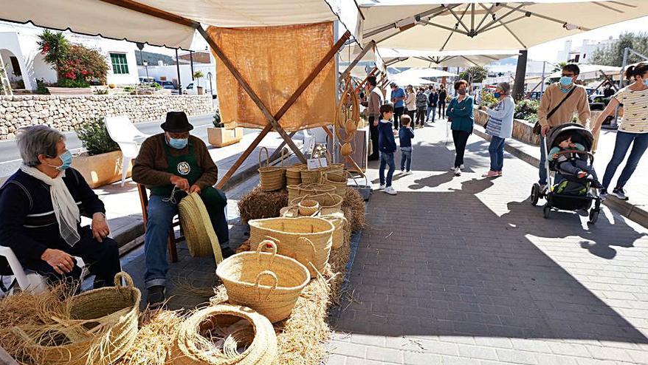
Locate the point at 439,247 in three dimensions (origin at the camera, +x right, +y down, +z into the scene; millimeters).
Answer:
(1436, 803, 4148)

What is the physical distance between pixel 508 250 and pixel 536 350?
5.75ft

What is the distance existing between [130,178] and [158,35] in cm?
339

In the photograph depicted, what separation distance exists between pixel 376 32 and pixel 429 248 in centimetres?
364

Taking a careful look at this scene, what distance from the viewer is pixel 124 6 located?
3.42m

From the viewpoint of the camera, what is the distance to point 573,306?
9.82 feet

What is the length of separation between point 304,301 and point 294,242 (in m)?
0.46

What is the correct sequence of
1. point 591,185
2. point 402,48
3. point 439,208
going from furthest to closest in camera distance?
1. point 402,48
2. point 439,208
3. point 591,185

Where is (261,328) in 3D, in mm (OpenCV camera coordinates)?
(-341, 796, 1821)

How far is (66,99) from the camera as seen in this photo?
48.7ft

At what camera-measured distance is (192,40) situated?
465 centimetres

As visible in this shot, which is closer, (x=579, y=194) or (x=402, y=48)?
(x=579, y=194)

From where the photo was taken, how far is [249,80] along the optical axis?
16.1ft

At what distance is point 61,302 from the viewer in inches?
74.0

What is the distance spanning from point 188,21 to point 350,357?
4327 millimetres

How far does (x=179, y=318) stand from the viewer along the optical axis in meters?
1.99

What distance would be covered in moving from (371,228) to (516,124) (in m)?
9.26

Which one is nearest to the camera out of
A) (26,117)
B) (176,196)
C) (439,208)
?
(176,196)

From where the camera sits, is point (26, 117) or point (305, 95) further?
point (26, 117)

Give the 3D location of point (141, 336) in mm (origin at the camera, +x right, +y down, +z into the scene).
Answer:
(-986, 831, 1800)

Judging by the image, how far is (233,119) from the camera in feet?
17.3

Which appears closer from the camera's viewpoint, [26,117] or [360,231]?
[360,231]

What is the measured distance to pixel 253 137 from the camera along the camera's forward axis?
12916 mm
